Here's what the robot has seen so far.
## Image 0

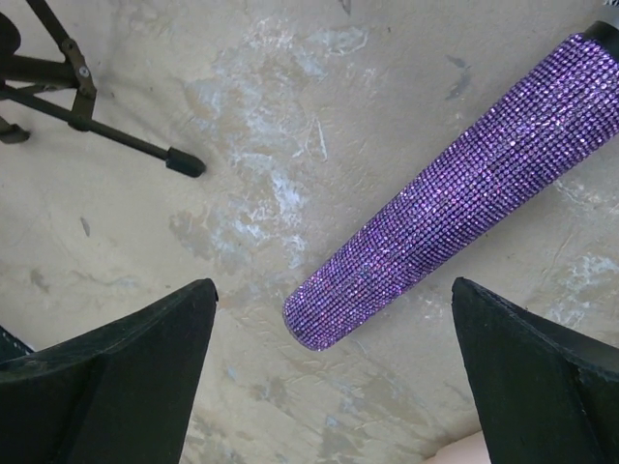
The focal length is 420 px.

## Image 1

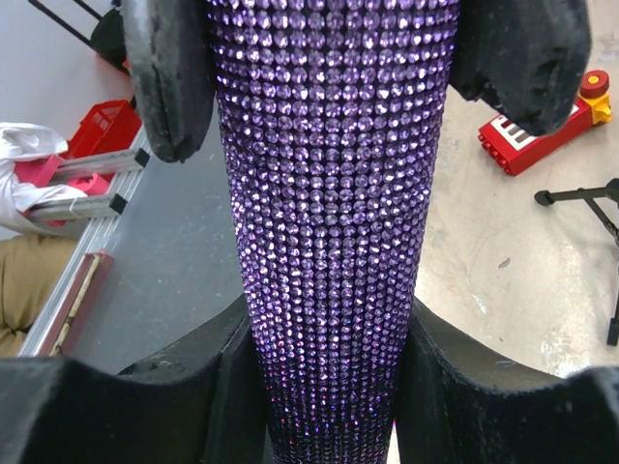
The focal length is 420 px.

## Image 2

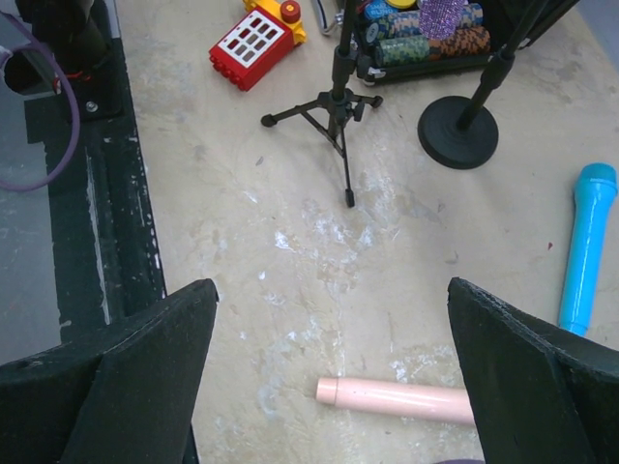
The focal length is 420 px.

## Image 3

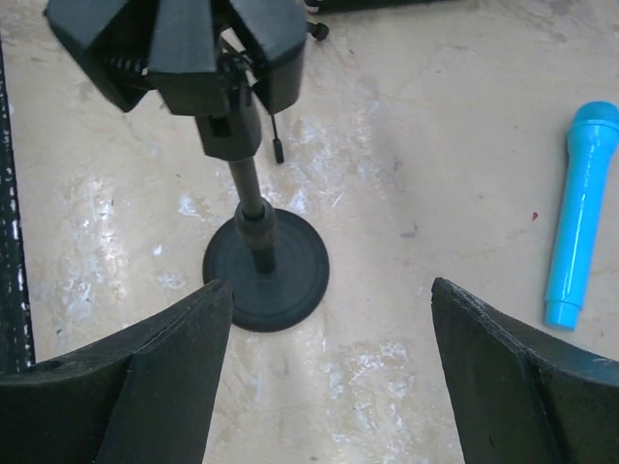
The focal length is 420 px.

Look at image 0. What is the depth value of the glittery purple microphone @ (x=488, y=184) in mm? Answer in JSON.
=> {"result_mm": 165}
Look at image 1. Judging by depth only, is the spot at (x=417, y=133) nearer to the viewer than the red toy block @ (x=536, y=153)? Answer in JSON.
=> {"result": true}
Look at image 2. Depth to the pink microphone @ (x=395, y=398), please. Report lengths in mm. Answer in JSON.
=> {"result_mm": 418}
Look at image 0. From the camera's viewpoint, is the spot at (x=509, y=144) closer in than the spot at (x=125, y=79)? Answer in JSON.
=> {"result": true}
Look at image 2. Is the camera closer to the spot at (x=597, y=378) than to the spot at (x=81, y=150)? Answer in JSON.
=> {"result": true}
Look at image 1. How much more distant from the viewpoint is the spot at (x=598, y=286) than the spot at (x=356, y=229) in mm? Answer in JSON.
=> {"result_mm": 296}
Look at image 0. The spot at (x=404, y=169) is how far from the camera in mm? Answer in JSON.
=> {"result_mm": 215}
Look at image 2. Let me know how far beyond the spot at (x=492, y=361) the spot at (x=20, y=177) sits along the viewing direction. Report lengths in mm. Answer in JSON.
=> {"result_mm": 413}
